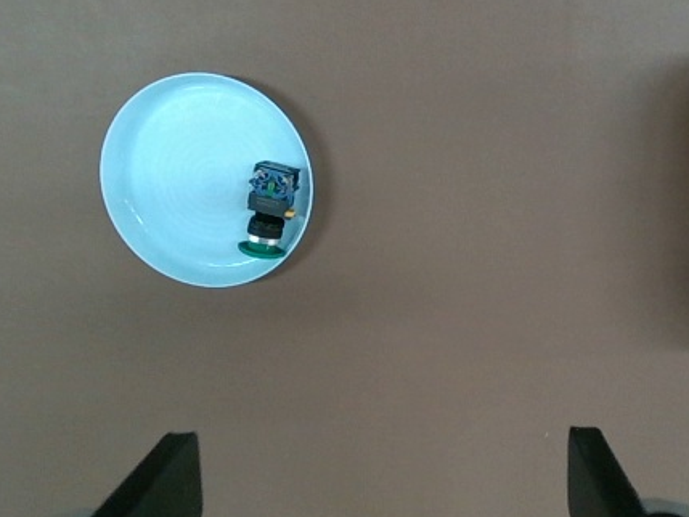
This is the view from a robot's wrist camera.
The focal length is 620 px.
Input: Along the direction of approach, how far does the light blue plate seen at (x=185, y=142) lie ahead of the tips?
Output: 382 mm
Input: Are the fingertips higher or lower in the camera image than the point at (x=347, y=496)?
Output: higher
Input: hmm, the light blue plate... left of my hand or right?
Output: left
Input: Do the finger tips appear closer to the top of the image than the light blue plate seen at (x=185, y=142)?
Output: no
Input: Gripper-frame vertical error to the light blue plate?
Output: up by 84 mm
